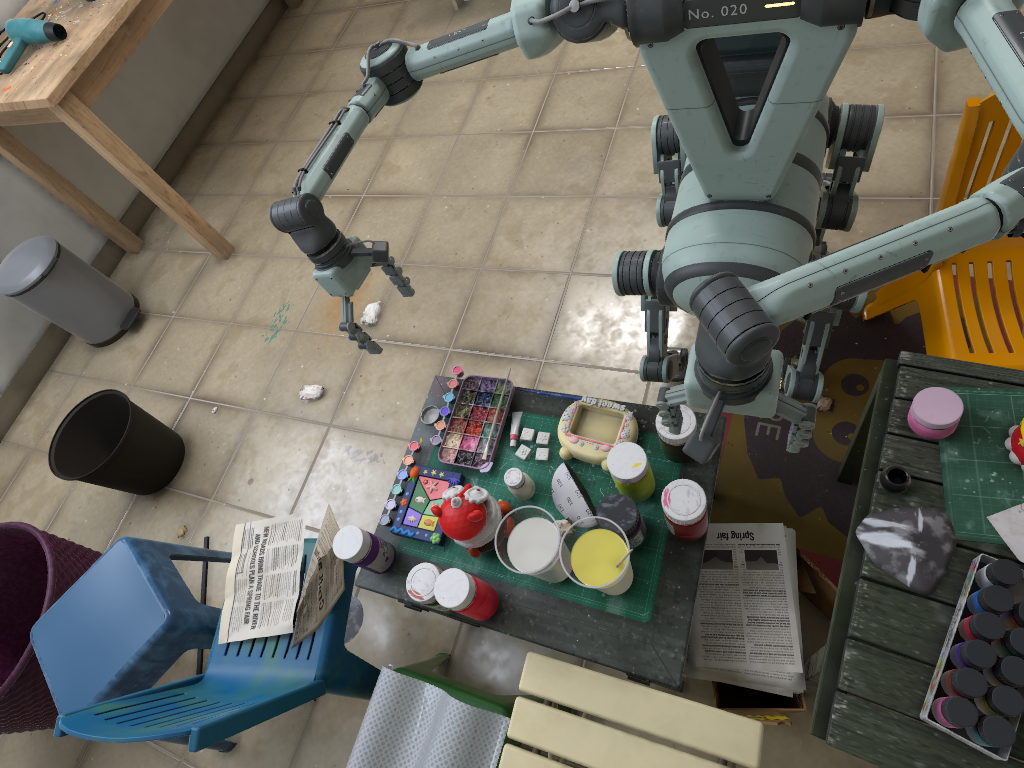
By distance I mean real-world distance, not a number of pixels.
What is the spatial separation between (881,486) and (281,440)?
5.190 ft

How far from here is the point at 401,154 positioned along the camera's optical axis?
233.4 cm

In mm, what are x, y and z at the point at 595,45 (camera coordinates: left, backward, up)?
(-312, -2281, 1264)

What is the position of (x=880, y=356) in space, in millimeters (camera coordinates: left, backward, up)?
(-857, -1421, 64)

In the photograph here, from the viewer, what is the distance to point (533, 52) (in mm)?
921

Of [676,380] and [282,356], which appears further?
[282,356]

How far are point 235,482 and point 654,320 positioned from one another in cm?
131.9

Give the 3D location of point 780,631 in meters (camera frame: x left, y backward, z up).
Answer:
(-0.432, -0.982, -0.398)

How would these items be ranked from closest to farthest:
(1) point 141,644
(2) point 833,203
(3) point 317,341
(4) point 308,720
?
(1) point 141,644, (2) point 833,203, (4) point 308,720, (3) point 317,341

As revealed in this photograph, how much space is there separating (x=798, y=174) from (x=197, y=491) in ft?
5.926

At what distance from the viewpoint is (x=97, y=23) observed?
186.2cm

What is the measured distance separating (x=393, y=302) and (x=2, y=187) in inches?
59.43

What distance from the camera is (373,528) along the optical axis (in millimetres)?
1621

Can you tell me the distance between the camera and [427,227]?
210.0 centimetres

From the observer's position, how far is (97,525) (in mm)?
1927

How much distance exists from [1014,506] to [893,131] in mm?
1330

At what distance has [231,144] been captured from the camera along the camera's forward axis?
274.9 cm

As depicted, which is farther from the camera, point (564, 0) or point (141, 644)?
point (141, 644)

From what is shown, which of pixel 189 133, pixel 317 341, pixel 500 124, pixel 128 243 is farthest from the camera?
pixel 189 133

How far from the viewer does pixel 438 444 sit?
45.70 inches

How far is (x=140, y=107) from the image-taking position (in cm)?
258.6

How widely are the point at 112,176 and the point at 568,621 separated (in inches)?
103.79
